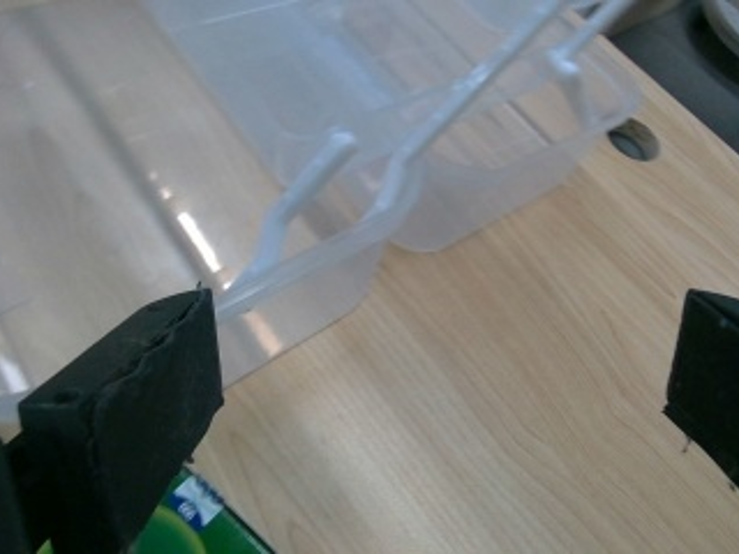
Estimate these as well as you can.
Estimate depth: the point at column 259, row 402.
~25.9 centimetres
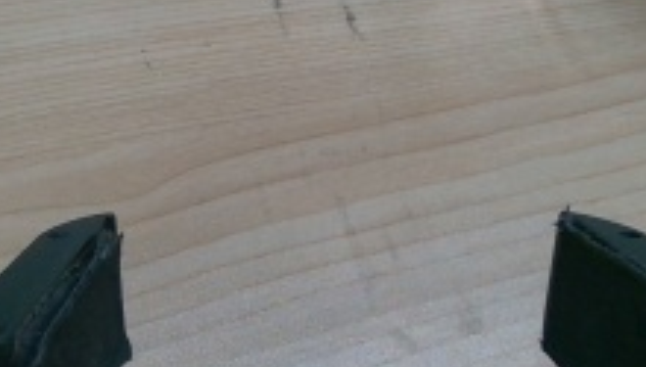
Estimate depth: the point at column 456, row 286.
~15.0 centimetres
